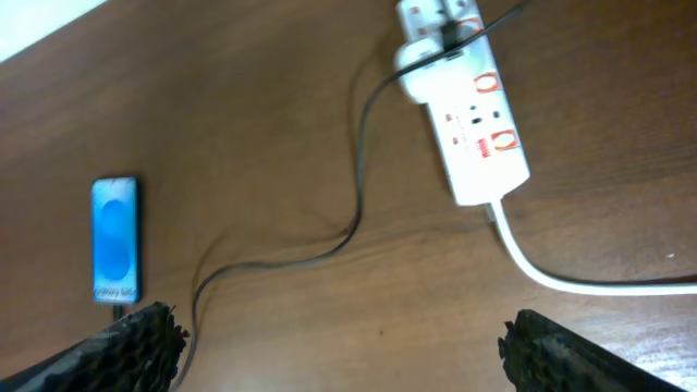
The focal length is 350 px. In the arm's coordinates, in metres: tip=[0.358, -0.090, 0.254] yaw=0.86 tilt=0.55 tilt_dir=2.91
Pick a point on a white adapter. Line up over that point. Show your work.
White adapter: pixel (420, 76)
Going straight down, the gripper lands at: (418, 244)
Error right in the image ≈ 0.006 m
Error up in the image ≈ 0.150 m
Image right, in the arm's axes = (cos(yaw), sin(yaw)) = (cos(0.86), sin(0.86)) = (0.652, 0.758)
Image up, in the arm's axes = (-sin(yaw), cos(yaw)) = (-0.758, 0.652)
Move = error right * image right + error up * image up = 0.006 * (0.652, 0.758) + 0.150 * (-0.758, 0.652) = (-0.110, 0.102) m
New position = tip + move = (0.358, -0.090) + (-0.110, 0.102) = (0.248, 0.012) m
Distance to move = sqrt((-0.110)^2 + 0.102^2) = 0.150 m
Lined up before the move (within 0.02 m)? 0.150 >= 0.02, so no
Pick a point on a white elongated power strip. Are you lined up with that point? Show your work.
White elongated power strip: pixel (479, 131)
Going straight down, the gripper lands at: (418, 244)
Error right in the image ≈ 0.056 m
Error up in the image ≈ 0.105 m
Image right, in the arm's axes = (cos(yaw), sin(yaw)) = (cos(0.86), sin(0.86)) = (0.652, 0.758)
Image up, in the arm's axes = (-sin(yaw), cos(yaw)) = (-0.758, 0.652)
Move = error right * image right + error up * image up = 0.056 * (0.652, 0.758) + 0.105 * (-0.758, 0.652) = (-0.043, 0.111) m
New position = tip + move = (0.358, -0.090) + (-0.043, 0.111) = (0.315, 0.021) m
Distance to move = sqrt((-0.043)^2 + 0.111^2) = 0.119 m
Lined up (within 0.02 m)? 0.119 >= 0.02, so no
